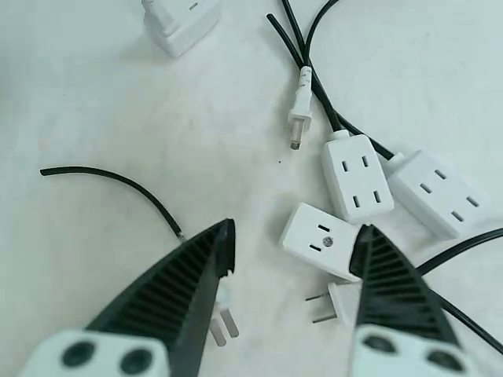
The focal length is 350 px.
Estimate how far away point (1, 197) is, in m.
0.235
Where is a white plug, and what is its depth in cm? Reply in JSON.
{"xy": [317, 237], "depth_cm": 19.4}
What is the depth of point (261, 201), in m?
0.221
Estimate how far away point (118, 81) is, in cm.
24.8
